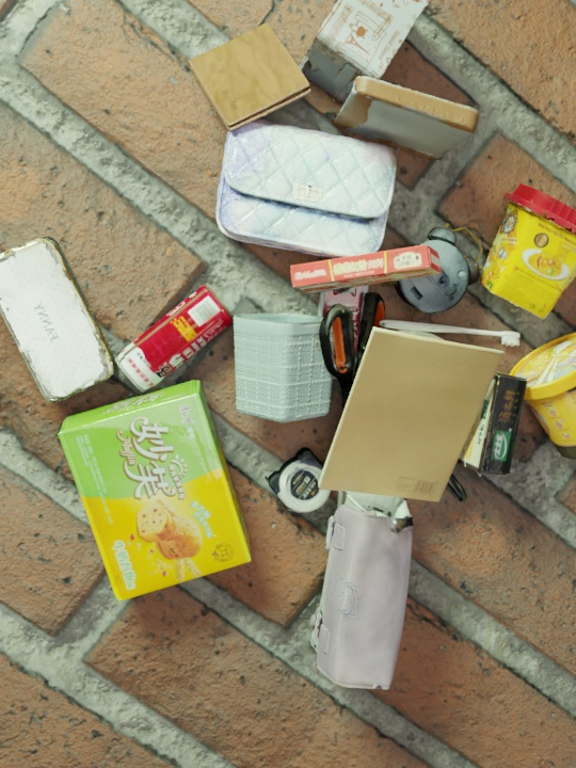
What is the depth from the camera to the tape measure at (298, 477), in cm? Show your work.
Edge pixels: (284, 462), (321, 507)
Physical size across the view: about 6.8 cm
Size in pixels = sqrt((321 - 284)^2 + (507 - 462)^2) = 58 px
Focal length: about 980 px
Depth = focal length * physical size / size in pixels = 980 * 6.8 / 58 = 114.9 cm
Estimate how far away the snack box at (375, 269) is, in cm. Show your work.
Edge pixels: (290, 281), (439, 258)
Physical size across the view: about 16.4 cm
Size in pixels = sqrt((439 - 290)^2 + (281 - 258)^2) = 151 px
Depth = focal length * physical size / size in pixels = 980 * 16.4 / 151 = 106.4 cm
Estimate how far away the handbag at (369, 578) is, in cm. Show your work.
Edge pixels: (377, 495), (349, 688)
Physical size across the view: about 22.2 cm
Size in pixels = sqrt((377 - 349)^2 + (688 - 495)^2) = 195 px
Depth = focal length * physical size / size in pixels = 980 * 22.2 / 195 = 111.6 cm
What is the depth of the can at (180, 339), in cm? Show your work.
Edge pixels: (122, 380), (219, 300)
Physical size across the view: about 14.1 cm
Size in pixels = sqrt((219 - 122)^2 + (380 - 300)^2) = 126 px
Depth = focal length * physical size / size in pixels = 980 * 14.1 / 126 = 109.7 cm
